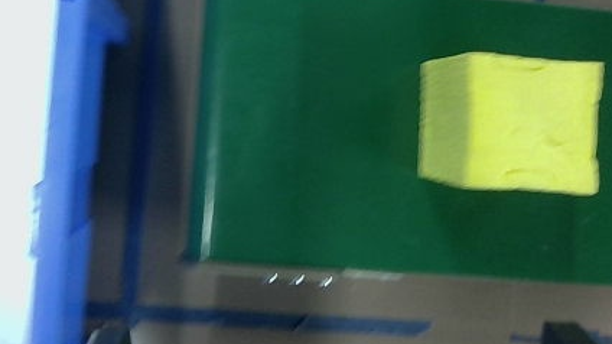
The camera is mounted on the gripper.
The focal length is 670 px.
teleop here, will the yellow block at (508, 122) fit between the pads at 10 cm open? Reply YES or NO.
YES
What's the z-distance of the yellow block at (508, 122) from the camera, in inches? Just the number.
11.5
